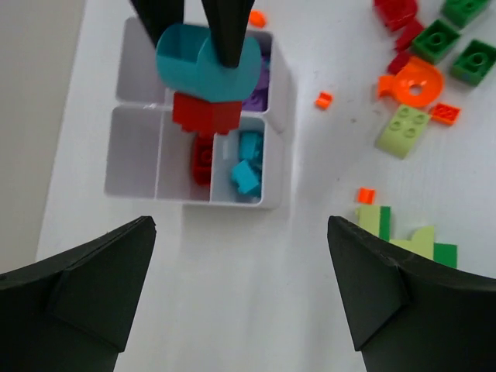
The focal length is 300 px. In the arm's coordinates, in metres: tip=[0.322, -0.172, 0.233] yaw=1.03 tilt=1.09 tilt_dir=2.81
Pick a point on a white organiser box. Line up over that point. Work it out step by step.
White organiser box: at (149, 160)
Spot straight below the gripper: (316, 231)
Gap right in the image ≈ -0.174 m
Gap up in the image ≈ 0.083 m
Image right, in the arm's axes = (cos(yaw), sin(yaw)) = (cos(1.03), sin(1.03)) = (0.515, 0.857)
Image up, in the arm's axes = (-sin(yaw), cos(yaw)) = (-0.857, 0.515)
Move = gap right × image right + gap up × image up = -0.174 × (0.515, 0.857) + 0.083 × (-0.857, 0.515) = (-0.161, -0.106) m
Target = tip + move = (0.322, -0.172) + (-0.161, -0.106) = (0.161, -0.278) m
Length of the move = √((-0.161)² + (-0.106)²) = 0.193 m
Lined up to begin with (within 0.02 m)? 0.193 ≥ 0.02, so no
